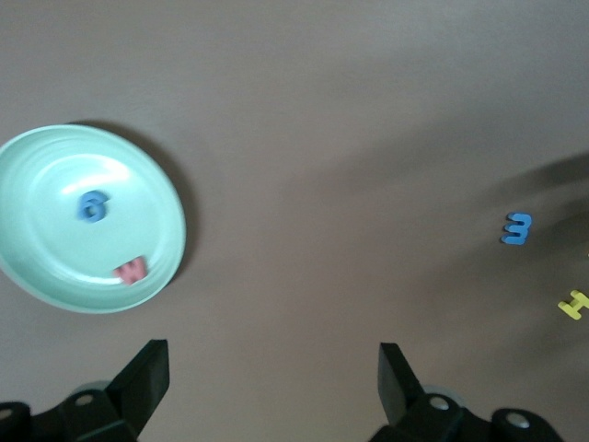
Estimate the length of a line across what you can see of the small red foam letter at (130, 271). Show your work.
Actual span ≈ 3.2 cm
Opposite edges: (120, 277), (145, 265)
Apparent span = √((145 − 120)² + (277 − 265)²) = 28 px
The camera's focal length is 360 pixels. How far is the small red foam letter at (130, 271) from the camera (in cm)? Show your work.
Depth = focal length × actual span / apparent span = 360 × 3.2 / 28 = 41.1 cm
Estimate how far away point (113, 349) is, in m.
0.434
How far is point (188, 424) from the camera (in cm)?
47.7
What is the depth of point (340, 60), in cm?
34.4
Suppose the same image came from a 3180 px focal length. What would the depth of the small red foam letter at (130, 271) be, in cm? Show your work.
Depth = focal length × actual span / apparent span = 3180 × 3.2 / 28 = 363.4 cm
